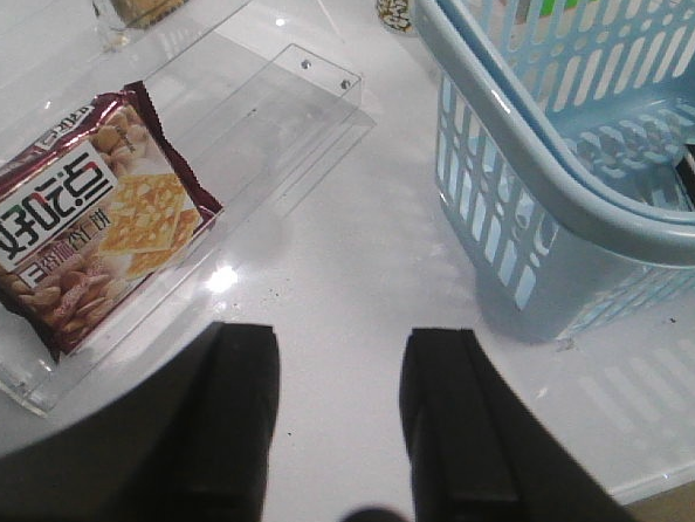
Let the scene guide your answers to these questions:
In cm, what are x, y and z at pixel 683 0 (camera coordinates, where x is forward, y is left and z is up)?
(41.9, -24.8, 19.2)

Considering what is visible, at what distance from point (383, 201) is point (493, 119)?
0.202 metres

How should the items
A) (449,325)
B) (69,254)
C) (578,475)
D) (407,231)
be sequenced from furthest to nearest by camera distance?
(407,231)
(449,325)
(69,254)
(578,475)

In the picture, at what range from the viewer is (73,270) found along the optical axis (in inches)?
13.79

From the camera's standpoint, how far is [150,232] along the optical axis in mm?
385

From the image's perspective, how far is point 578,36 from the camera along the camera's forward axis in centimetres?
41.2

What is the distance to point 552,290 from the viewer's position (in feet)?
1.076

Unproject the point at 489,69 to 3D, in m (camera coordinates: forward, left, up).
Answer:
(0.270, -0.067, 0.091)

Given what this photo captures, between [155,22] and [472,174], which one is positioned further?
[155,22]

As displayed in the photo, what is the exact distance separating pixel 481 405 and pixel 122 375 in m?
0.345

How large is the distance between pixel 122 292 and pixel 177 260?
0.046 m

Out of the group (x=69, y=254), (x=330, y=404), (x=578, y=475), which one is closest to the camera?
(x=578, y=475)

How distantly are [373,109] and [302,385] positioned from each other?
0.856 ft

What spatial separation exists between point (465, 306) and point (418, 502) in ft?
1.069

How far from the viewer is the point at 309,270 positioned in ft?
1.404

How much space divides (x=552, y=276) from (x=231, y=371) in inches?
10.11

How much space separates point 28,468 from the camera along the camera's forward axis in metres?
0.068

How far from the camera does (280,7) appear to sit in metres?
0.591

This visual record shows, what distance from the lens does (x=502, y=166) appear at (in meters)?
0.319

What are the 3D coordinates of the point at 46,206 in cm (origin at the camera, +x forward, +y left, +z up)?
(32.3, 17.0, 3.1)

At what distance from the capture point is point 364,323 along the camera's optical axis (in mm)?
405

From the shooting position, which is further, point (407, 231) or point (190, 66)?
point (190, 66)

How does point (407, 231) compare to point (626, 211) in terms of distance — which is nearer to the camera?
point (626, 211)
